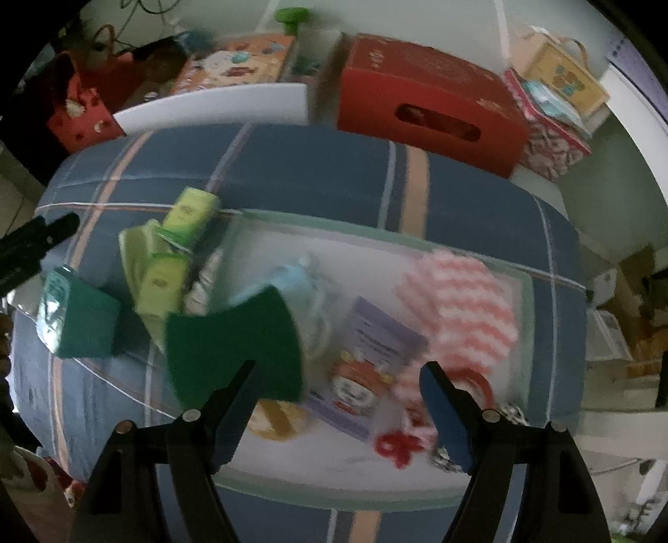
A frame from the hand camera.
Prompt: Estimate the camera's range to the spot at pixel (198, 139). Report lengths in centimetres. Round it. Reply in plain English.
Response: From where the picture was taken, the spot at pixel (198, 139) is about 27 cm away.

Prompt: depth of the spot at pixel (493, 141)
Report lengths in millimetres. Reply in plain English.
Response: The distance from the camera to the spot at pixel (493, 141) is 318 mm.

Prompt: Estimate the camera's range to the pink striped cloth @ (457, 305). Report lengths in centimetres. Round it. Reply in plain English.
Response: The pink striped cloth @ (457, 305) is at a depth of 18 cm.

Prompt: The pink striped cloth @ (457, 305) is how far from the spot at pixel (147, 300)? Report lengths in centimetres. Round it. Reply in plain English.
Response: Measured point to point, the spot at pixel (147, 300) and the pink striped cloth @ (457, 305) are 26 cm apart.

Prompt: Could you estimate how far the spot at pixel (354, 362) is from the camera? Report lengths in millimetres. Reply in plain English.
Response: Seen from the camera, the spot at pixel (354, 362) lies at a depth of 180 mm.

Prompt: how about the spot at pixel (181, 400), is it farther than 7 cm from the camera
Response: yes

